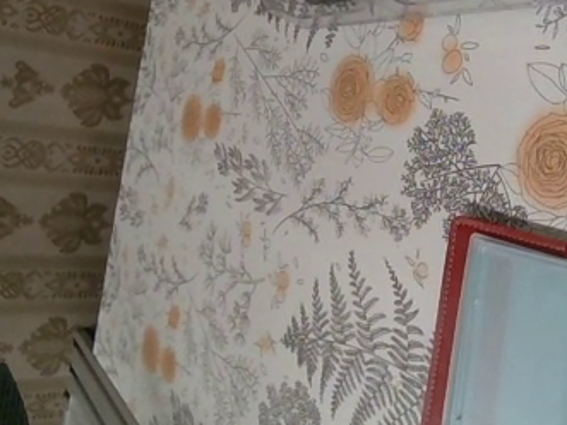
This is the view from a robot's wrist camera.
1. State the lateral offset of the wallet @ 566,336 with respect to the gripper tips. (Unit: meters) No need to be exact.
right 0.08 m
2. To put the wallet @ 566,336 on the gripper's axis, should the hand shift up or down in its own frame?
down
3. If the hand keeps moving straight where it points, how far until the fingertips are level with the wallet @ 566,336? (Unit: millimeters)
123 mm
